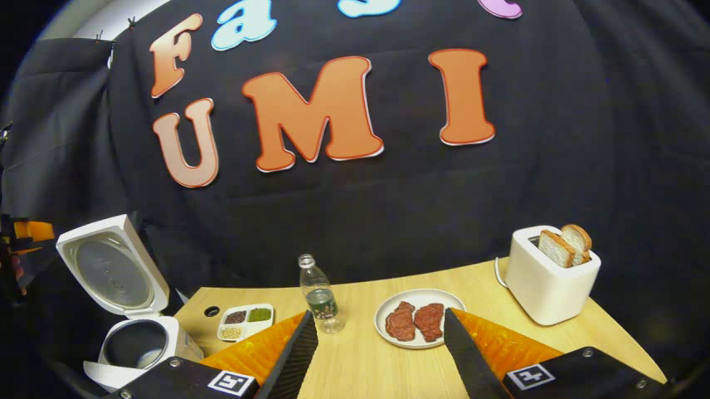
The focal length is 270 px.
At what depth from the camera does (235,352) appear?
3.73 inches

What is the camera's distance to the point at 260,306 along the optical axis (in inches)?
26.34

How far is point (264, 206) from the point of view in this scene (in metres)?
0.79

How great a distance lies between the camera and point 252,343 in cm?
10.7

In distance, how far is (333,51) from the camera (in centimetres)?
62.6

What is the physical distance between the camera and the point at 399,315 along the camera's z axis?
0.55 metres

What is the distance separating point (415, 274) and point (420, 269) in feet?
0.09

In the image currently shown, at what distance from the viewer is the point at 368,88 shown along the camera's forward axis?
654 millimetres

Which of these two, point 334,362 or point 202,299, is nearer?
point 334,362

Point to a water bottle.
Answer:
(319,295)

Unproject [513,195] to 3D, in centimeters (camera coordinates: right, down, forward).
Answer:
(48.0, -1.4, 70.7)

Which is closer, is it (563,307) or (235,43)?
(563,307)

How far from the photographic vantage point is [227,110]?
0.70m

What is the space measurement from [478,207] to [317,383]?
26.48 inches

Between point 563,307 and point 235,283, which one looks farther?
point 235,283

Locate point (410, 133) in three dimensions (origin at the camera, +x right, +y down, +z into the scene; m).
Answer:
(0.149, -0.203, 0.683)

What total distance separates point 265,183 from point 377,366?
623mm

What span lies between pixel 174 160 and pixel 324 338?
30.96 inches

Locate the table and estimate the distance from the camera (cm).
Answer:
(381, 382), 37.4 cm
